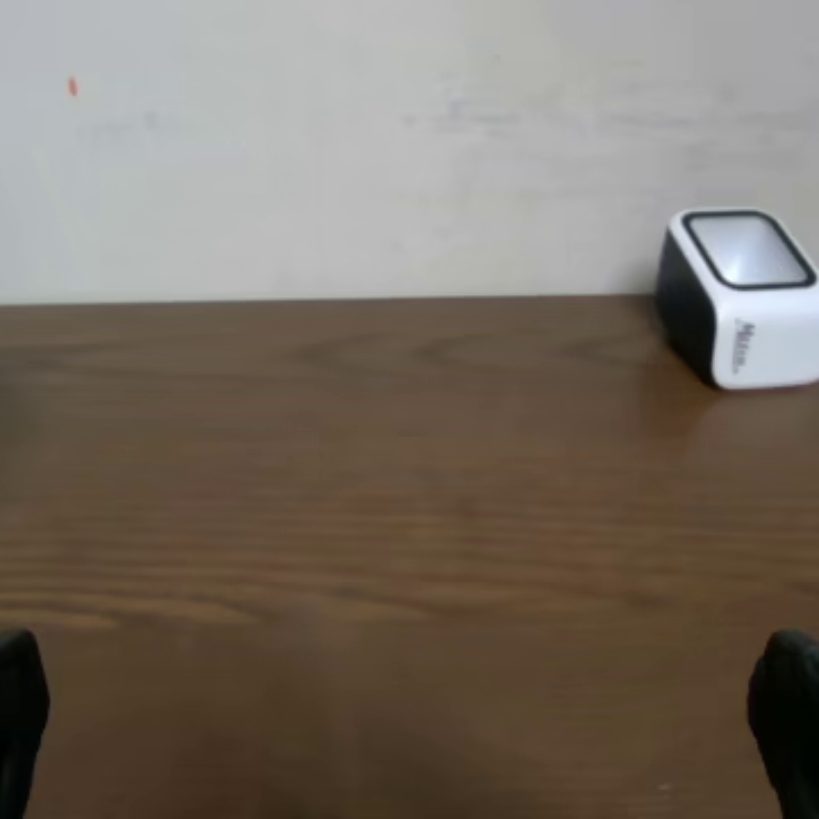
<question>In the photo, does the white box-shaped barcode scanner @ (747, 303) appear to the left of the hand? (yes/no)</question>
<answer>no</answer>
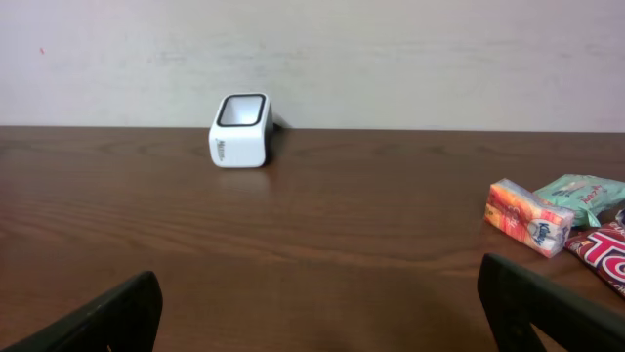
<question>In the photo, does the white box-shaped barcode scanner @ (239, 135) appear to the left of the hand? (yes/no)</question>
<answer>yes</answer>
